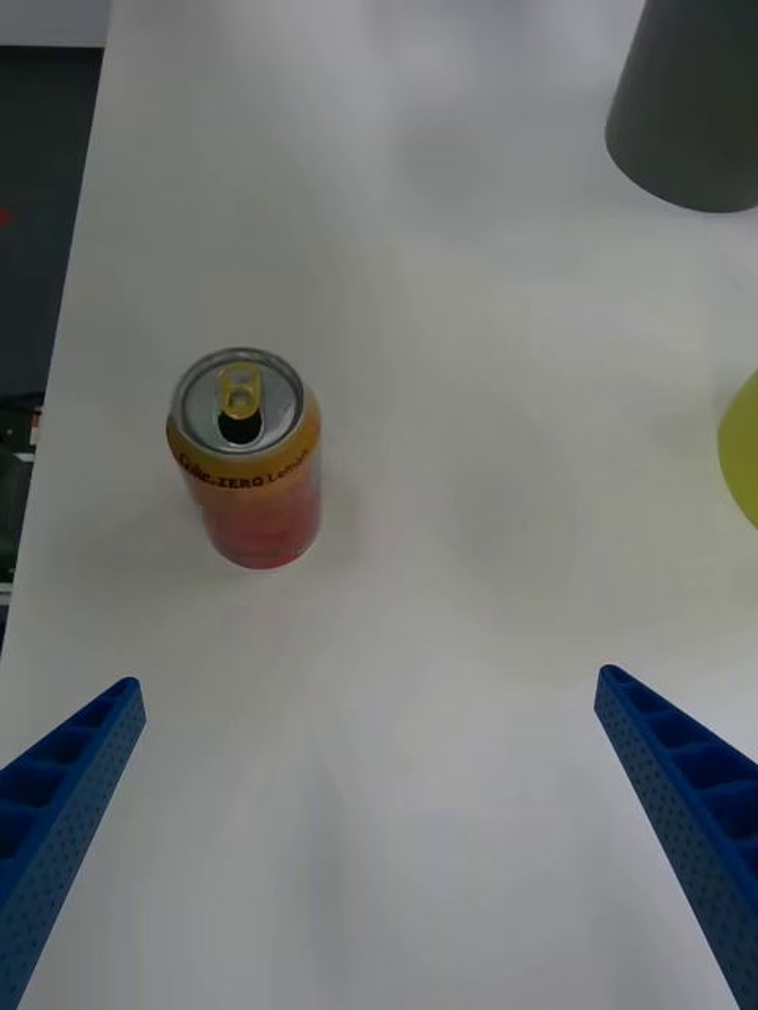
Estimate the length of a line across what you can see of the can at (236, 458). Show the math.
Actual size: about 6.1 cm
Opposite edges: (176, 458), (318, 458)
Size in the image = 318 - 176 = 142 px
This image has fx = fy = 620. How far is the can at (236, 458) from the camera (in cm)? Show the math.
Distance from the camera = focal length * actual size / size in the image = 620 * 6.1 / 142 = 26.6 cm
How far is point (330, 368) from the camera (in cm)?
41.4
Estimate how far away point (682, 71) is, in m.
0.452
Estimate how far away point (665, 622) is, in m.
0.370
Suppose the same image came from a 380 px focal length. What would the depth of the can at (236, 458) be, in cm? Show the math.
Distance from the camera = focal length * actual size / size in the image = 380 * 6.1 / 142 = 16.3 cm
